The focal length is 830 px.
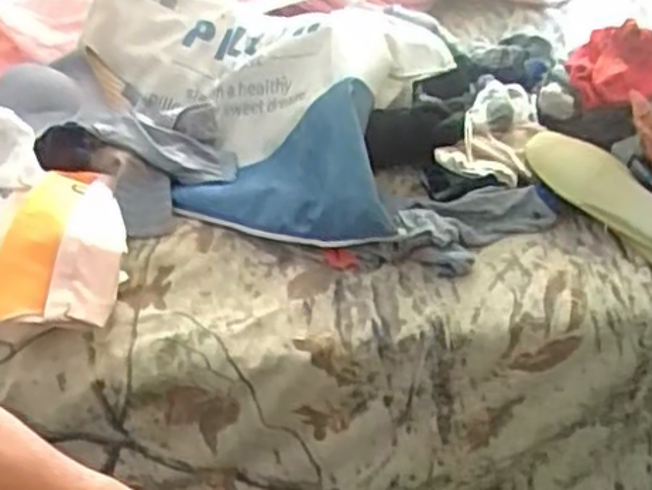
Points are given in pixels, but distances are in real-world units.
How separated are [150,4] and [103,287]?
0.53 metres

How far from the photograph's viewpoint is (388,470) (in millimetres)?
993

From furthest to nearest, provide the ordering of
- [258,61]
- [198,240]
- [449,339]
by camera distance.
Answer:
[258,61], [198,240], [449,339]

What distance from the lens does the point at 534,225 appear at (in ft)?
3.21

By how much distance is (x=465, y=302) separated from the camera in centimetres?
91.6

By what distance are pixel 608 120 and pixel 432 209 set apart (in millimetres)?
253

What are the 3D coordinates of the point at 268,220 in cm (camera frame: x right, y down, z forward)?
(-6.8, -2.9, 99.5)

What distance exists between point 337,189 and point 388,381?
0.731ft

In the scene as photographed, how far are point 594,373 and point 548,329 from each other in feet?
0.27

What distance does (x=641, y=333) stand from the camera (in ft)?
2.96

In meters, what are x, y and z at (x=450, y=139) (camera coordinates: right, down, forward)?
(0.153, -0.130, 1.020)

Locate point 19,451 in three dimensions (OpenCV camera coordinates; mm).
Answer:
(-140, 94, 387)

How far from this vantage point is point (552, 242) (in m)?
0.97

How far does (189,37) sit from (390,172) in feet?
1.27

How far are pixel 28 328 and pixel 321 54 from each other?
0.48 metres

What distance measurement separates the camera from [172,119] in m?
1.09

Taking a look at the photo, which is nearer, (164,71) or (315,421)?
(315,421)

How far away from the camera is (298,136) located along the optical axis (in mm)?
1061

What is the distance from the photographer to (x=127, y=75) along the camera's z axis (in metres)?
1.25

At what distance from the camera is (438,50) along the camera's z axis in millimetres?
1099

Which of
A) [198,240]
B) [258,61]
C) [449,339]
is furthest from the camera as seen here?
[258,61]

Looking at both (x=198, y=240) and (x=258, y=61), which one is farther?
(x=258, y=61)

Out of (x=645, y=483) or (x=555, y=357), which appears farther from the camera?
(x=645, y=483)
